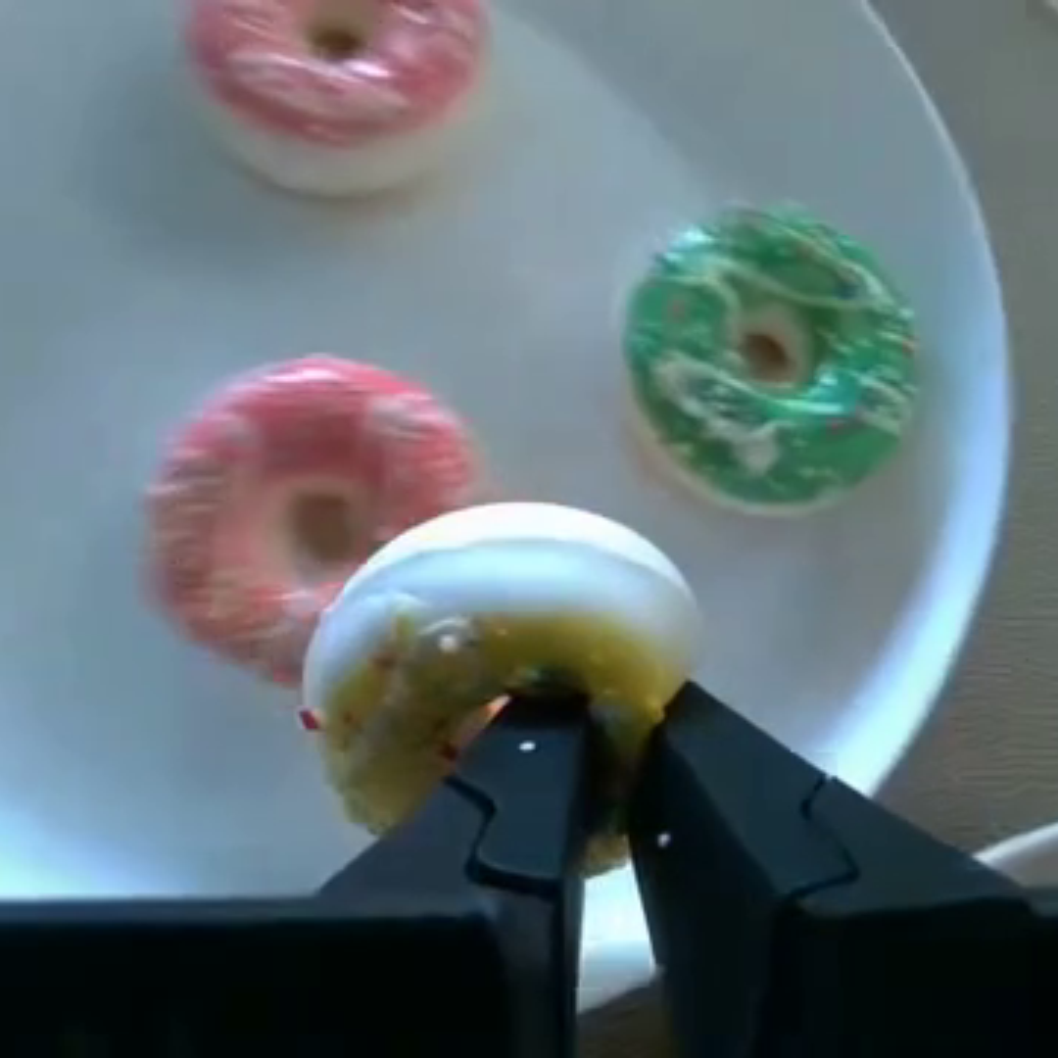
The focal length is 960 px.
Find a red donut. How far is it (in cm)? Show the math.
Pixel: (321, 456)
Edges: (176, 619), (407, 380)
Span in the image = √((407 − 176)² + (619 − 380)²) = 332 px
Actual span ≈ 4.0 cm
Depth = focal length × actual span ÷ span in the image = 960 × 4.0 ÷ 332 = 11.6 cm
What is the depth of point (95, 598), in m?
0.13
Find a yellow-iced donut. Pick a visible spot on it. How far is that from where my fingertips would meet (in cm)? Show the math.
Where the fingertips would meet: at (618, 692), depth ≈ 10.9 cm
Yellow-iced donut: at (518, 592), depth ≈ 9.0 cm
Ahead = object depth − fingertip depth = 9.0 − 10.9 = -1.9 cm
Right of the fingertips ≈ -1.1 cm
Down from the fingertips ≈ -1.3 cm
Total distance = √(ahead² + right² + down²) = √((-1.9)² + (-1.1)² + (-1.3)²) = 2.6 cm
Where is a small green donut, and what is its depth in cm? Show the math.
Pixel: (765, 310)
Edges: (661, 252), (876, 466)
Span in the image = √((876 − 661)² + (466 − 252)²) = 303 px
Actual span ≈ 4.1 cm
Depth = focal length × actual span ÷ span in the image = 960 × 4.1 ÷ 303 = 13.0 cm
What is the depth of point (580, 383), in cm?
14.1
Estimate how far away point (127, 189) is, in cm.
14.2
